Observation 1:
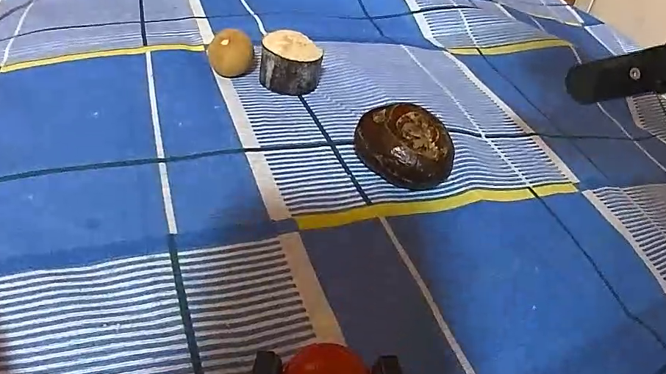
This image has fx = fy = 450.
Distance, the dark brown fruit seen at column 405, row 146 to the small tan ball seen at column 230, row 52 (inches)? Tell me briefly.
Around 4.4 in.
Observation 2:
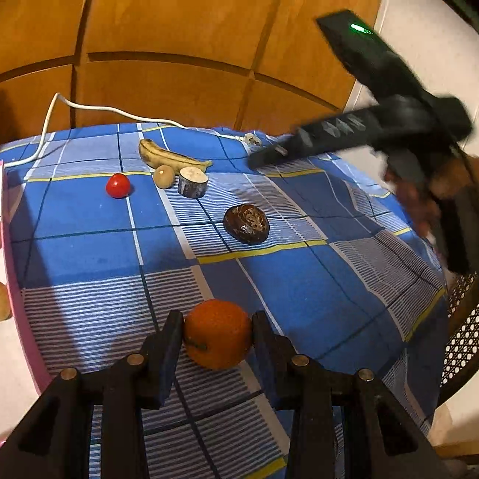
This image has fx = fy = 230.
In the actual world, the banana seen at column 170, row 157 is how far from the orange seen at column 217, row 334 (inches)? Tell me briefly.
Around 8.3 in.
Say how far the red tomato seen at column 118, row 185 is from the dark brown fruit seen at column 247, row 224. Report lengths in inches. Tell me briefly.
5.3 in
